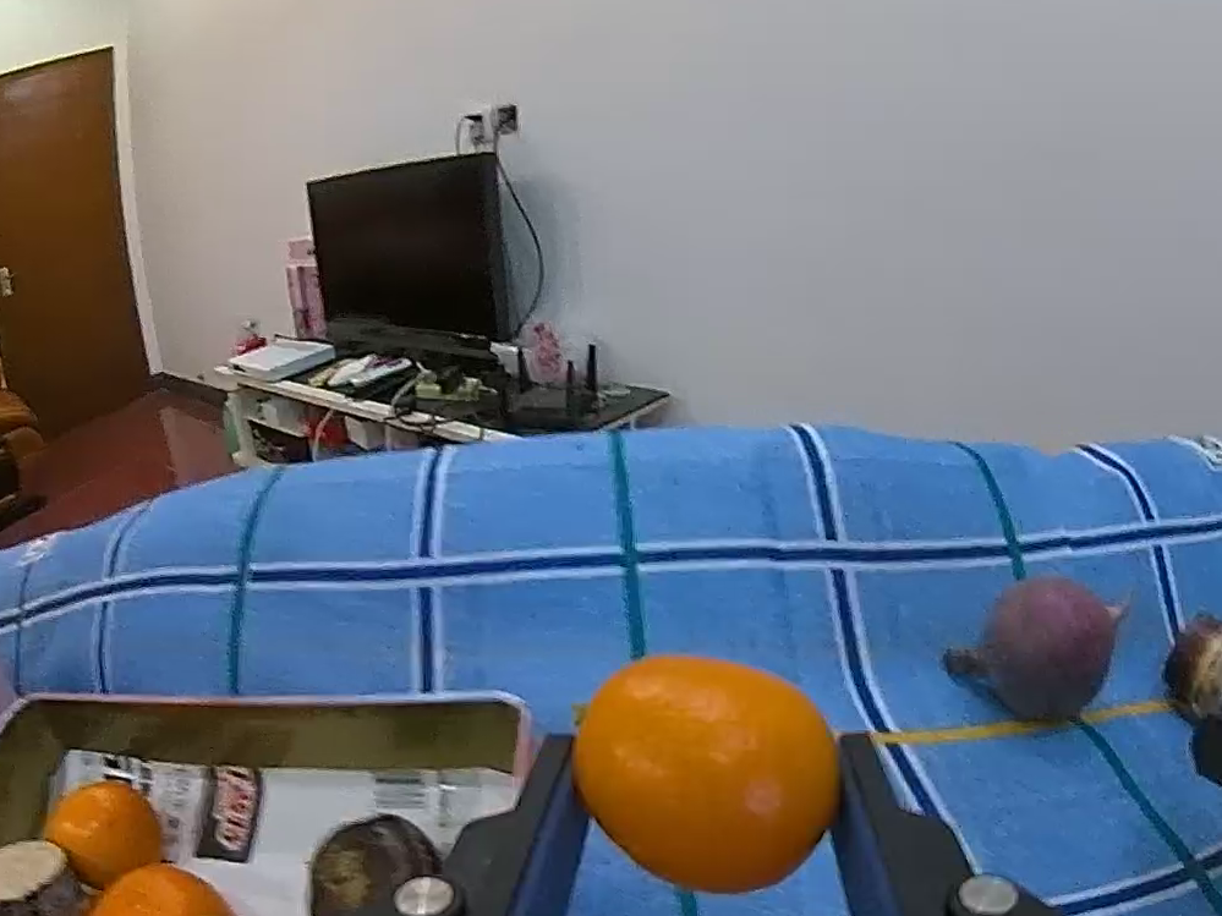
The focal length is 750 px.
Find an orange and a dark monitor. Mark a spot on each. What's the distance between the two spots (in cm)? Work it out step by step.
Orange: at (703, 764), depth ≈ 9.4 cm
Dark monitor: at (405, 240), depth ≈ 160.9 cm
Gap across the image ≈ 111.0 cm
Depth gap = 160.9 - 9.4 = 151.5 cm
Distance = √(gap across the image² + depth gap²) = √(111.0² + 151.5²) = 187.8 cm
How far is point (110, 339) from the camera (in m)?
2.944
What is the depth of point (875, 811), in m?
0.092
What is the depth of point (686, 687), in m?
0.101
